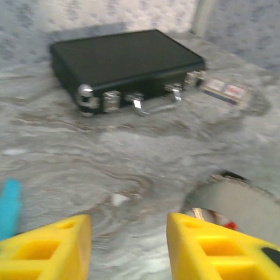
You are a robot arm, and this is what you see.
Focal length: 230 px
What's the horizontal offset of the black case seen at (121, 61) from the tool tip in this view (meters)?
left 0.011 m

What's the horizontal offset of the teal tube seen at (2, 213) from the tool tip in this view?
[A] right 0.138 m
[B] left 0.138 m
B

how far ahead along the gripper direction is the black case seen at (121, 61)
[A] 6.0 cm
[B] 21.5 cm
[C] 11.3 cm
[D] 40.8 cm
D

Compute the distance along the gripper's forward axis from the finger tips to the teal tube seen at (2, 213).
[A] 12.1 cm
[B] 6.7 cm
A

